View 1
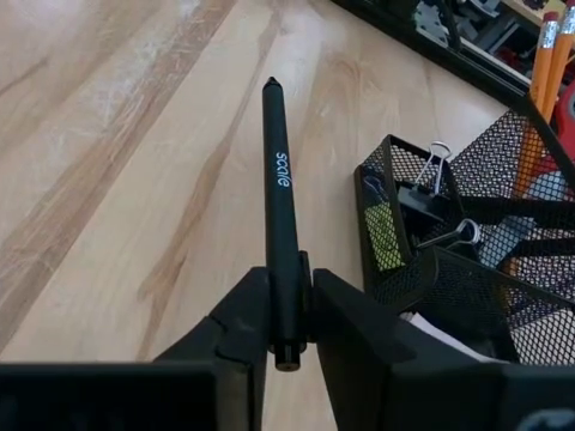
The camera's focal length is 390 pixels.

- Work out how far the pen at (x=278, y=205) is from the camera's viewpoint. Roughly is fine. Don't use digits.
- twelve centimetres
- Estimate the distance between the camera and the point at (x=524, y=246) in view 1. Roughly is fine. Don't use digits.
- twenty-two centimetres
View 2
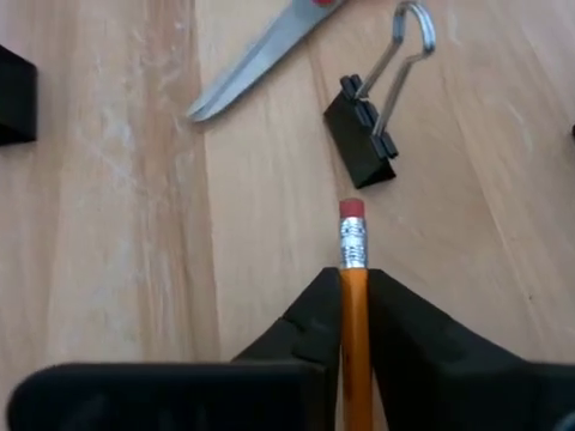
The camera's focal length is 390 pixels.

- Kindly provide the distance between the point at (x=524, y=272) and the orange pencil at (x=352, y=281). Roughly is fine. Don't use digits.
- six centimetres
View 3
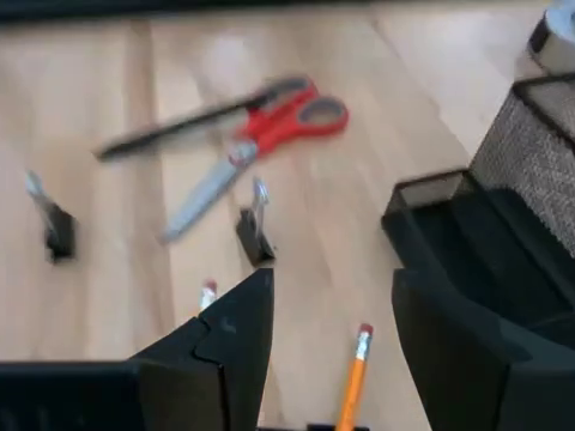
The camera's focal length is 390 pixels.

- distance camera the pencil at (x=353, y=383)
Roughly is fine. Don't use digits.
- nineteen centimetres
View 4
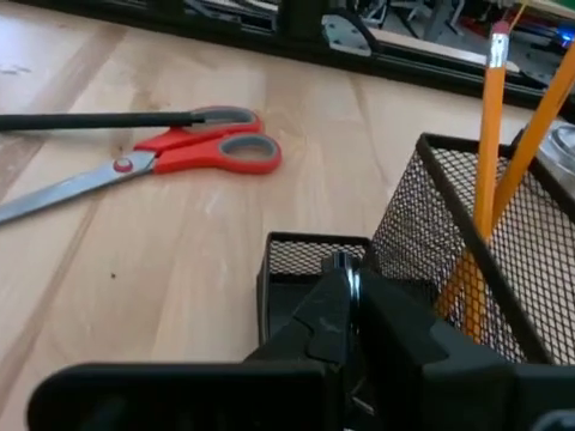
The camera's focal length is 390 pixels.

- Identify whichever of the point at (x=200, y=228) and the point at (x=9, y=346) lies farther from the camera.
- the point at (x=200, y=228)
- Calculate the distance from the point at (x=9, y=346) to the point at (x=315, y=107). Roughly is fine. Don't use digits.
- twenty-nine centimetres
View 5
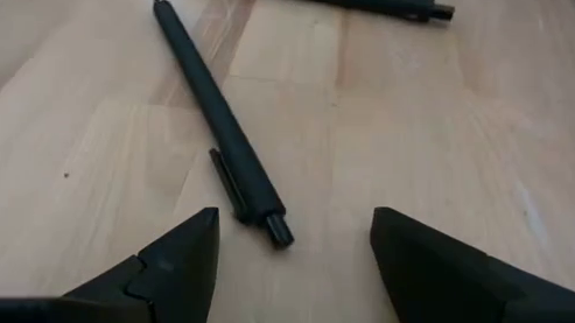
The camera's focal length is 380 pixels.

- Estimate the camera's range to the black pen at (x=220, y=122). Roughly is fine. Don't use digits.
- twelve centimetres
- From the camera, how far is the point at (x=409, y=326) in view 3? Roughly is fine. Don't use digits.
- nine centimetres
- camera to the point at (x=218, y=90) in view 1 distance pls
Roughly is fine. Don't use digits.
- twenty-seven centimetres
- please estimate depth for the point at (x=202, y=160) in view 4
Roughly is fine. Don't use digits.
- twenty-six centimetres
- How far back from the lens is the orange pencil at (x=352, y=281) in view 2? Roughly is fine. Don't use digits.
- ten centimetres
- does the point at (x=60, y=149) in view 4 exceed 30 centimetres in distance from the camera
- no
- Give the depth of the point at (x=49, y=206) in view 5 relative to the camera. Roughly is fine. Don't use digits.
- eleven centimetres
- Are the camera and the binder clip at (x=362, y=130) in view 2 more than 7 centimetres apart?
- yes
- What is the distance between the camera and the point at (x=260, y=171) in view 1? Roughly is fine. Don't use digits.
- twenty-four centimetres
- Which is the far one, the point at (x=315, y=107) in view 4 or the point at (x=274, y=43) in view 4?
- the point at (x=274, y=43) in view 4
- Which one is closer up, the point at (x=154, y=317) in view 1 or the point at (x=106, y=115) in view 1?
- the point at (x=154, y=317) in view 1
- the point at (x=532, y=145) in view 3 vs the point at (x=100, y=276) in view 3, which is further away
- the point at (x=100, y=276) in view 3
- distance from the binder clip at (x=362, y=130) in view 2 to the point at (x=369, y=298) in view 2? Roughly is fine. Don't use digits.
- six centimetres
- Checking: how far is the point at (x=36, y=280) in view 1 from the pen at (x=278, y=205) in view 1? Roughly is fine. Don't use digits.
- eleven centimetres
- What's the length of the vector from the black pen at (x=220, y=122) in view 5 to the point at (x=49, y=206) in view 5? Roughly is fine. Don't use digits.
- six centimetres
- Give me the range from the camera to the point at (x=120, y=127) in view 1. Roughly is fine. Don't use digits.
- twenty-one centimetres
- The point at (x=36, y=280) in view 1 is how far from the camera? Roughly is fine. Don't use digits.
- fourteen centimetres
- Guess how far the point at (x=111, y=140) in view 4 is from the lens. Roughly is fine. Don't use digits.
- twenty-seven centimetres
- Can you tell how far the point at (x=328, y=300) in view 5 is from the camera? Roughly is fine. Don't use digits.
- ten centimetres
